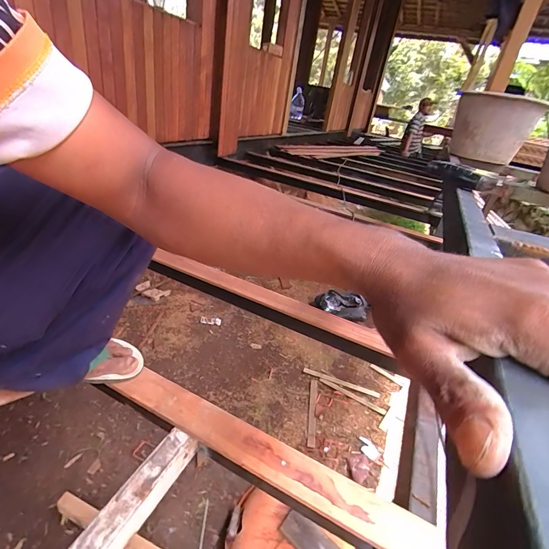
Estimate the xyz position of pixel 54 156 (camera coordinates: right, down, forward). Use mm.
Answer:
(-156, -84, 231)

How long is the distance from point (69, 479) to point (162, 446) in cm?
84.7

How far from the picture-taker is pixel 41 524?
37.75 inches

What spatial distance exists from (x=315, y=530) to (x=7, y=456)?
1.044 m

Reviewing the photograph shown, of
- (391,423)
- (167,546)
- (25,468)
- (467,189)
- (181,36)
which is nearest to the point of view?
(467,189)

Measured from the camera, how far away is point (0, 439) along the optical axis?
44.92 inches

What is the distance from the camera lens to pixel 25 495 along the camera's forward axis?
3.316 ft

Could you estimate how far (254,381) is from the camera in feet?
5.105

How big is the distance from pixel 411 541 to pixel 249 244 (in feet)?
1.550

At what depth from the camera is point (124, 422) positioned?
126.1 cm

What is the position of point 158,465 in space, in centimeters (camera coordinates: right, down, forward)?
(-17.2, 28.3, 48.2)

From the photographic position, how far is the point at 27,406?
4.064 feet

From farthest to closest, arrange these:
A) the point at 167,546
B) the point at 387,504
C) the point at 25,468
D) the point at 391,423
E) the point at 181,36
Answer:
the point at 181,36, the point at 391,423, the point at 25,468, the point at 167,546, the point at 387,504

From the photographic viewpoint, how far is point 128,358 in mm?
600

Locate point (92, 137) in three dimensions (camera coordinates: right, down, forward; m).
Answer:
(-0.132, -0.099, 0.235)

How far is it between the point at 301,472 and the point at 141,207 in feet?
1.459

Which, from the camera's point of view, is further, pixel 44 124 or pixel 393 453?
pixel 393 453

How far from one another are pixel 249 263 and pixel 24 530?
1.239 meters

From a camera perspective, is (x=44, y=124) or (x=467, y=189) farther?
(x=467, y=189)

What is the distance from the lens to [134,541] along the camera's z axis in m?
0.890

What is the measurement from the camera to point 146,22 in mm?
1662

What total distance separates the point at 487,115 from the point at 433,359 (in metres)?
1.054

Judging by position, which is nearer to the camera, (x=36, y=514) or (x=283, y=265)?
(x=283, y=265)
